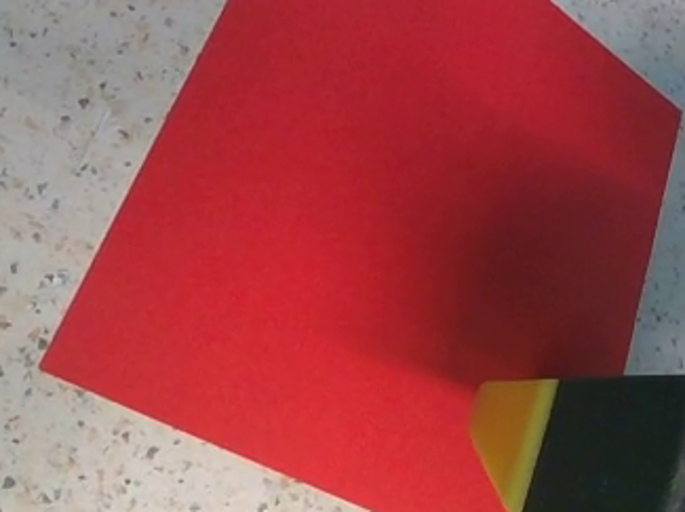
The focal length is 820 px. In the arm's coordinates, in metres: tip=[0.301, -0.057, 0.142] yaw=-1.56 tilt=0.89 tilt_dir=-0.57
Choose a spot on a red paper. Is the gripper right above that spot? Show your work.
Red paper: at (393, 207)
Spot straight below the gripper: (61, 379)
Offset right in the image ~ 0.100 m
Offset up in the image ~ 0.051 m
Image right, in the arm's axes = (cos(yaw), sin(yaw)) = (cos(-1.56), sin(-1.56)) = (0.011, -1.000)
Image up, in the arm's axes = (-sin(yaw), cos(yaw)) = (1.000, 0.011)
Move = offset right * image right + offset up * image up = 0.100 * (0.011, -1.000) + 0.051 * (1.000, 0.011) = (0.052, -0.099) m
Goal = tip + move = (0.301, -0.057) + (0.052, -0.099) = (0.353, -0.156) m
Length of the move = sqrt(0.052**2 + (-0.099)**2) = 0.112 m
Lined up (within 0.02 m)? 0.112 >= 0.02, so no
